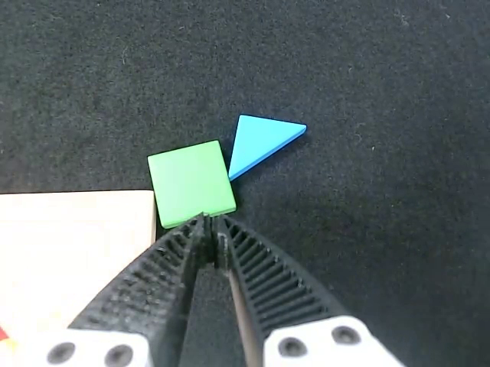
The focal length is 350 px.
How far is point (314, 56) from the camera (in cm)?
19.8
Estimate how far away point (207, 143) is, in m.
0.171
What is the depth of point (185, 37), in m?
0.200
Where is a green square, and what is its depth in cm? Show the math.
Position in the image: (189, 176)
Edges: (155, 193), (227, 175)
Size in the image = sqrt((227 - 155)^2 + (193 - 175)^2) = 74 px
Actual size ≈ 3.5 cm
Depth = focal length * actual size / size in the image = 350 * 3.5 / 74 = 16.6 cm
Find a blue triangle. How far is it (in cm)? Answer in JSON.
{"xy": [261, 137], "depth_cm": 17.4}
